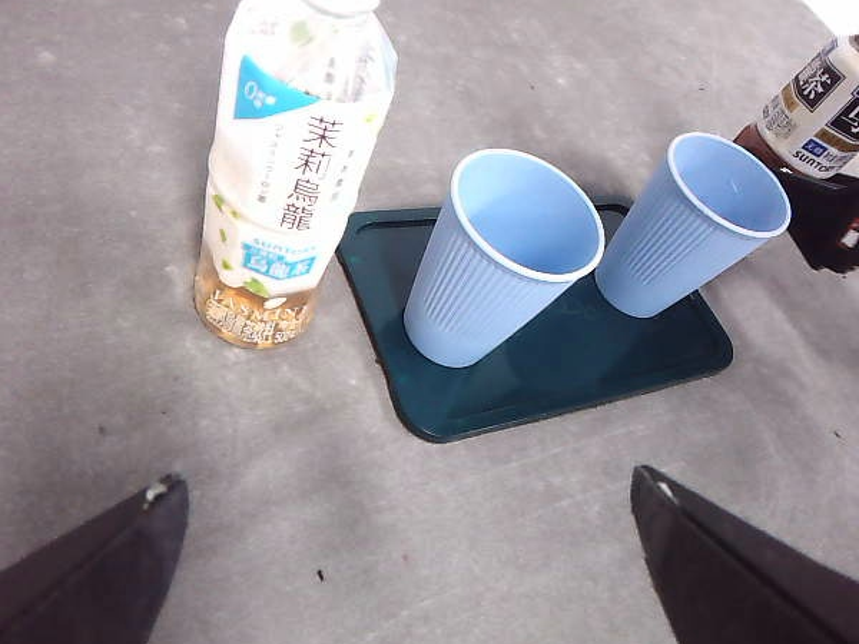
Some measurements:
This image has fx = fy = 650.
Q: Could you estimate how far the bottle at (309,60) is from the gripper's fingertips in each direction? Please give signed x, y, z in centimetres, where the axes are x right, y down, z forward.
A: [-3.6, -12.3, 10.1]
